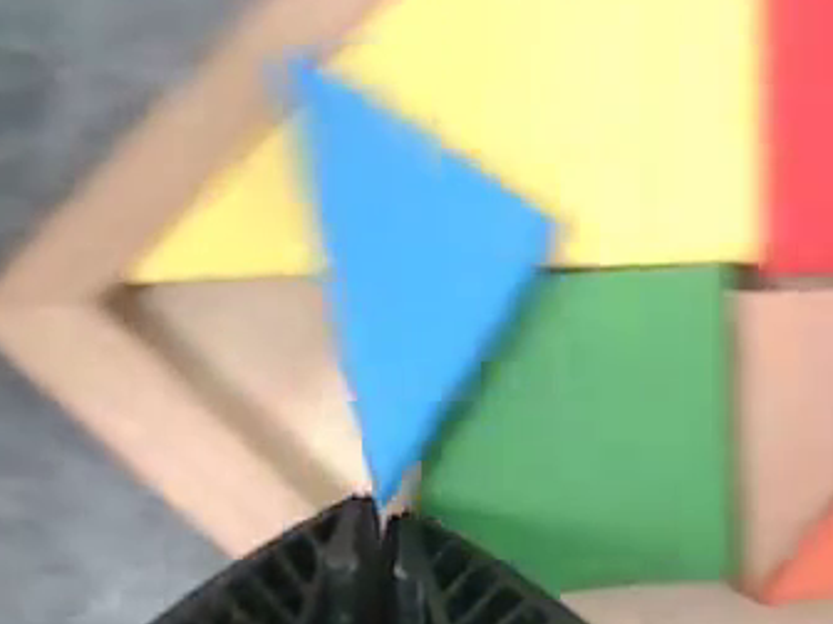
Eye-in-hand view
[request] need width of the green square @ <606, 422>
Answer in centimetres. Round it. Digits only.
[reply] 3
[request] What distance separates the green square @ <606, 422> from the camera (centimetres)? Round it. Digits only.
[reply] 13
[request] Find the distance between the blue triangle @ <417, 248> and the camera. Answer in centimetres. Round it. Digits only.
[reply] 12
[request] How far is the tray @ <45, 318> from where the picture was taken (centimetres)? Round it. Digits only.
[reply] 12
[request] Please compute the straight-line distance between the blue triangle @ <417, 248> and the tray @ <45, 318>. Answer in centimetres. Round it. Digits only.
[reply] 4
